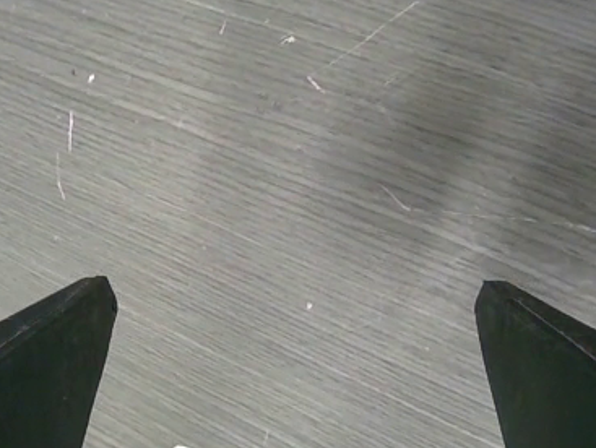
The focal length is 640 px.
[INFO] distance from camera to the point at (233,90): 231 millimeters
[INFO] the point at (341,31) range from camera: 211 millimeters
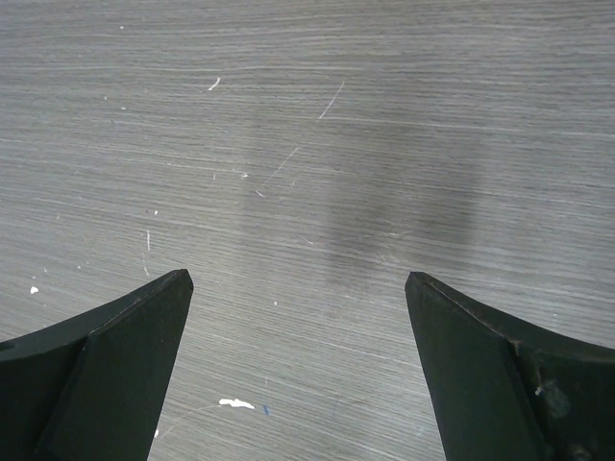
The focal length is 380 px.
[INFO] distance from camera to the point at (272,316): 281 millimeters
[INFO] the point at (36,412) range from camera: 66 millimeters
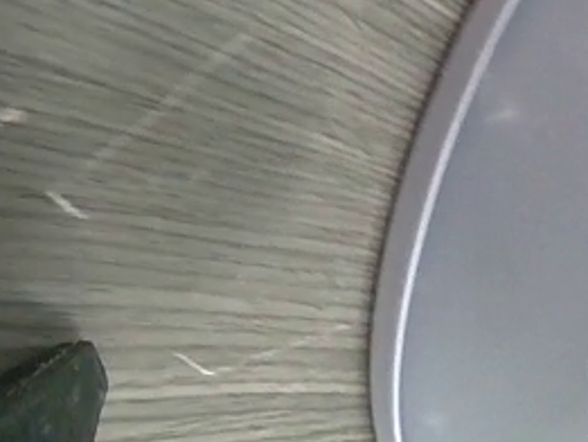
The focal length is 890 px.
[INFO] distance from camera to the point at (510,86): 195 millimeters
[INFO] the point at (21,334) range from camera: 144 millimeters
